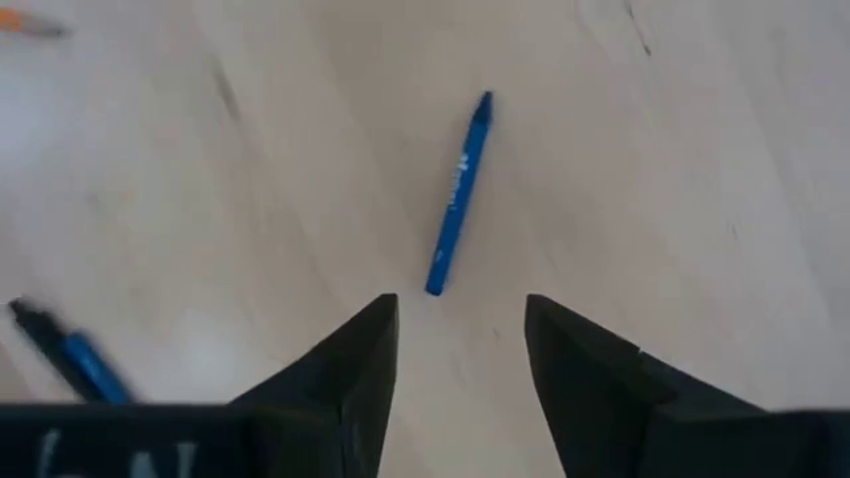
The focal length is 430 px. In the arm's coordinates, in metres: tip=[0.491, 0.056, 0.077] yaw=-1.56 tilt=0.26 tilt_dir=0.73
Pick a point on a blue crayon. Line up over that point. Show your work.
Blue crayon: pixel (460, 195)
Going straight down, the gripper lands at: (479, 248)
Error right in the image ~ -0.009 m
Error up in the image ~ 0.023 m
Image right, in the arm's axes = (cos(yaw), sin(yaw)) = (cos(-1.56), sin(-1.56)) = (0.011, -1.000)
Image up, in the arm's axes = (-sin(yaw), cos(yaw)) = (1.000, 0.011)
Move = error right * image right + error up * image up = -0.009 * (0.011, -1.000) + 0.023 * (1.000, 0.011) = (0.023, 0.009) m
New position = tip + move = (0.491, 0.056) + (0.023, 0.009) = (0.514, 0.065) m
Distance to move = sqrt(0.023**2 + 0.009**2) = 0.025 m
Already lined up (within 0.02 m)? 0.025 >= 0.02, so no
